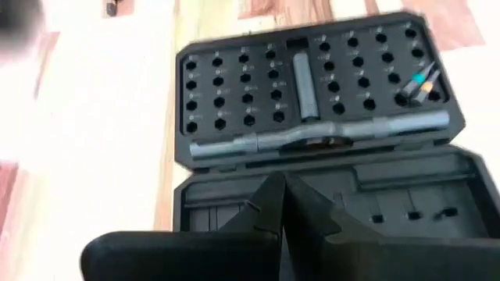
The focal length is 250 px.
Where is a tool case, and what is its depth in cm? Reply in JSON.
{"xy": [410, 183], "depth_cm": 13.4}
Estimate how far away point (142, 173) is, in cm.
17.0
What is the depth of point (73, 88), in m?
0.204
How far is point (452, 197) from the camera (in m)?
0.132
